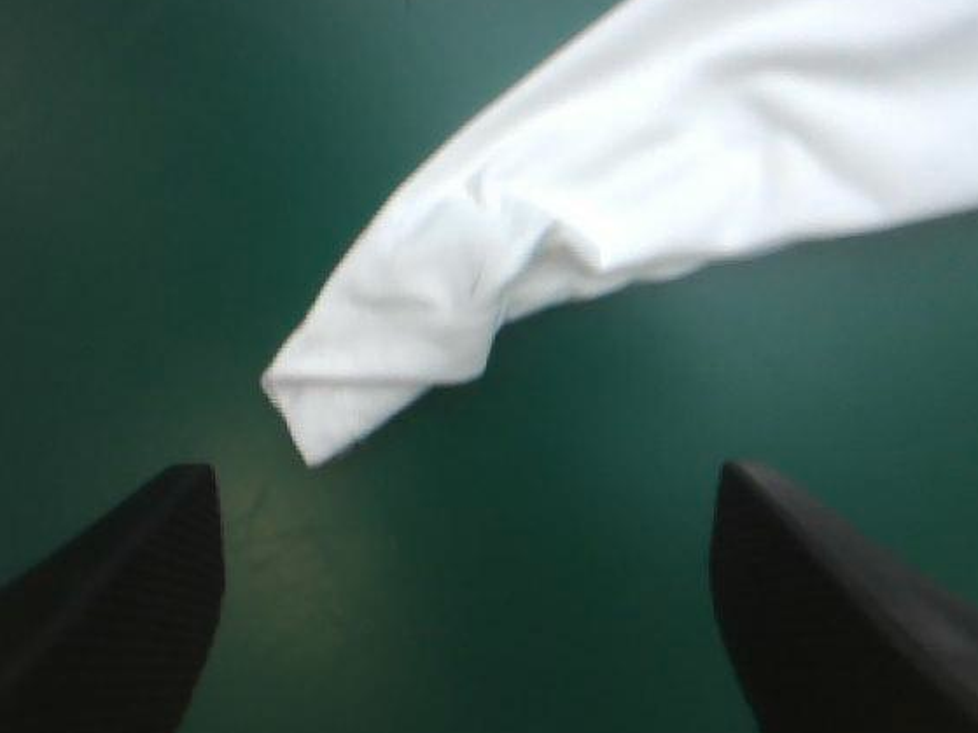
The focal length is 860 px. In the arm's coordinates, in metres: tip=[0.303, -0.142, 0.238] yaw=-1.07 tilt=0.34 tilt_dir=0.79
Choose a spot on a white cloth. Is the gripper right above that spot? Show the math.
White cloth: at (819, 77)
Going straight down, the gripper lands at: (519, 375)
Error right in the picture ≈ 0.088 m
Error up in the picture ≈ 0.085 m
Picture right, in the arm's axes = (cos(yaw), sin(yaw)) = (cos(-1.07), sin(-1.07)) = (0.480, -0.877)
Picture up, in the arm's axes = (-sin(yaw), cos(yaw)) = (0.877, 0.480)
Move = error right · picture right + error up · picture up = 0.088 · (0.480, -0.877) + 0.085 · (0.877, 0.480) = (0.117, -0.036) m
Target = tip + move = (0.303, -0.142) + (0.117, -0.036) = (0.420, -0.178) m
Length of the move = √(0.117² + (-0.036)²) = 0.122 m
Lined up (within 0.02 m)? 0.122 ≥ 0.02, so no
